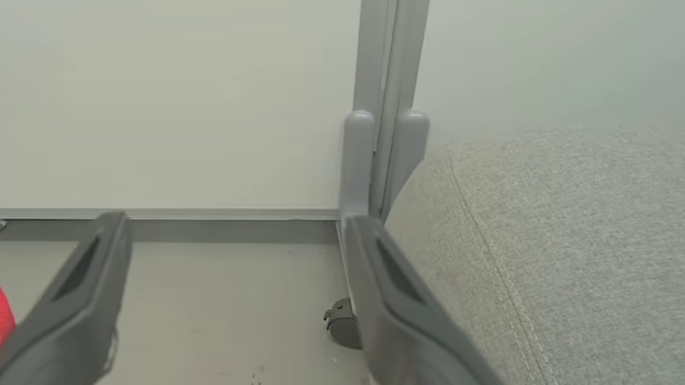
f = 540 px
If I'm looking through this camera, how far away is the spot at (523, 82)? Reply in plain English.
The camera's distance to the spot at (523, 82) comes out to 75.9 centimetres.
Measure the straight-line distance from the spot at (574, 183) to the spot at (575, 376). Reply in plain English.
From the spot at (574, 183) to the spot at (575, 376) it is 15.4 centimetres.
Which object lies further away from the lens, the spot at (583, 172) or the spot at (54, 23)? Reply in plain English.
Out of the spot at (583, 172) and the spot at (54, 23), the one further from the camera is the spot at (54, 23).
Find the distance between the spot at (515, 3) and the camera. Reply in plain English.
In this image, the depth of the spot at (515, 3) is roughly 70.6 centimetres.
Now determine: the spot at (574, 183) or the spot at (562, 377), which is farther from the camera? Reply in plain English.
Comparing how far the spot at (574, 183) and the spot at (562, 377) are from the camera, the farther is the spot at (574, 183).
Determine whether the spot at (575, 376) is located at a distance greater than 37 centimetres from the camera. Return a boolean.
false
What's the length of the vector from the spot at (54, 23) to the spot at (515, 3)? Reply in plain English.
The spot at (515, 3) lies at a distance from the spot at (54, 23) of about 56.9 centimetres.
